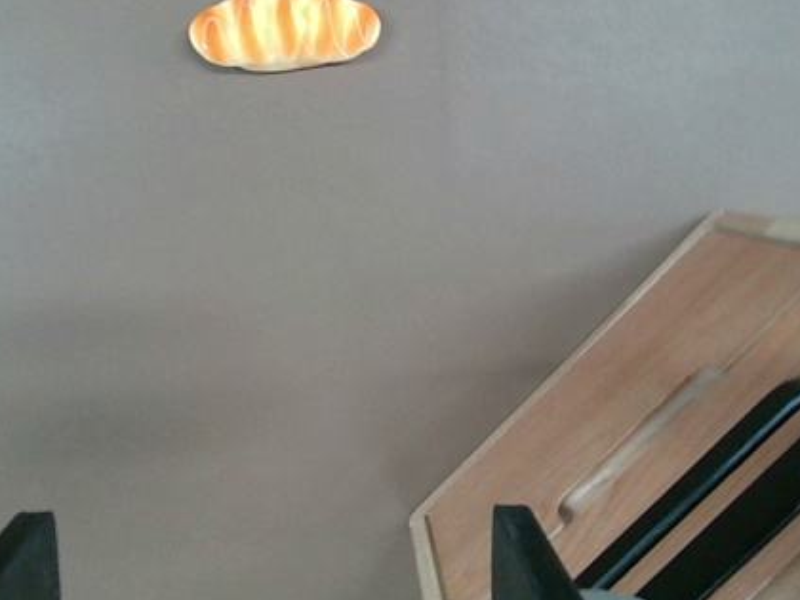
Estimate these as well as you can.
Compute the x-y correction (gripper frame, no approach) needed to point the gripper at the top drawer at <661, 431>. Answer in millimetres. Move the gripper 200 mm to the right and 88 mm down.
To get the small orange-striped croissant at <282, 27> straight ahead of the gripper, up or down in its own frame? You'd move up.
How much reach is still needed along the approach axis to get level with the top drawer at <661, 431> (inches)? 9.1 in or so.
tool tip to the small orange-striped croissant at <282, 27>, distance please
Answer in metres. 0.403 m.
